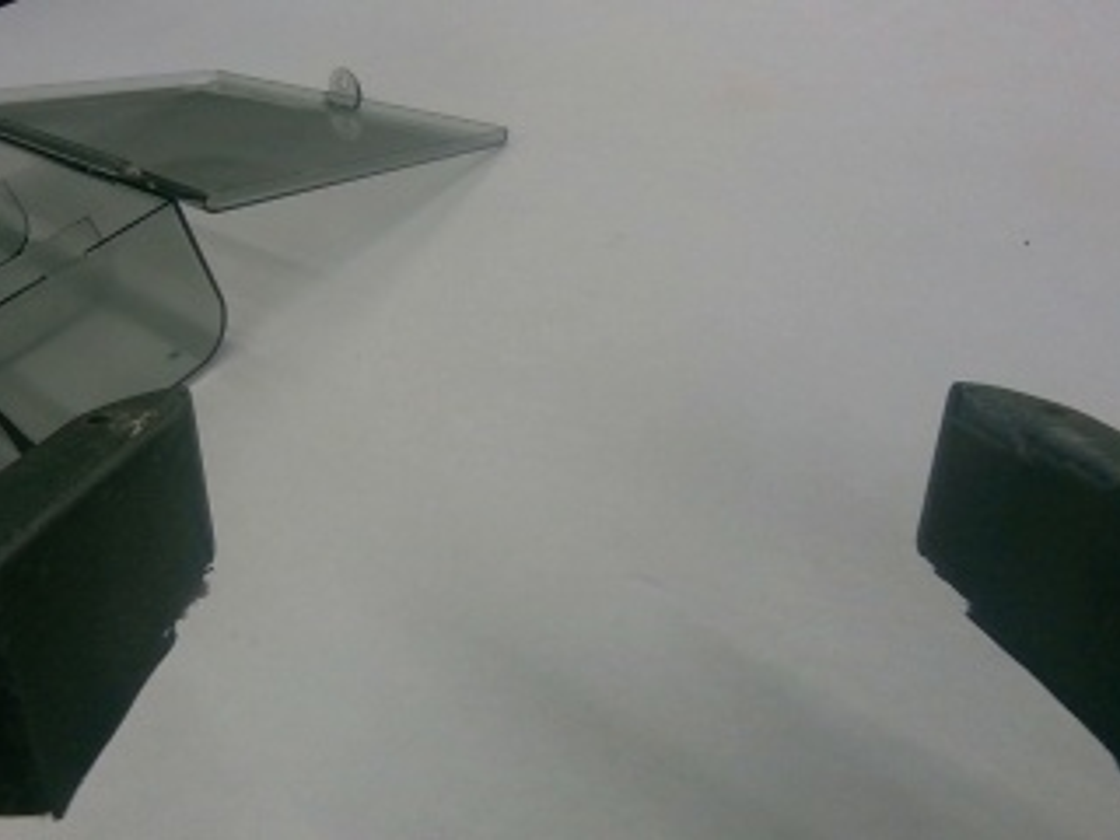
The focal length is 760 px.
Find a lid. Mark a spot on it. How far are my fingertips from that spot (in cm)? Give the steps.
Where the fingertips would meet: pixel (569, 464), depth ≈ 11.2 cm
Lid: pixel (229, 141), depth ≈ 30.6 cm
Forward = object depth - fingertip depth = 30.6 - 11.2 = 19.4 cm
Right of the fingertips ≈ -12.2 cm
Down from the fingertips ≈ -11.9 cm
Straight-line distance = √(forward² + right² + down²) = √(19.4² + (-12.2)² + (-11.9)²) = 25.8 cm
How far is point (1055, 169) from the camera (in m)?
0.213
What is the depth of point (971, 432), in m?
0.080
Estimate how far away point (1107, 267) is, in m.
0.182
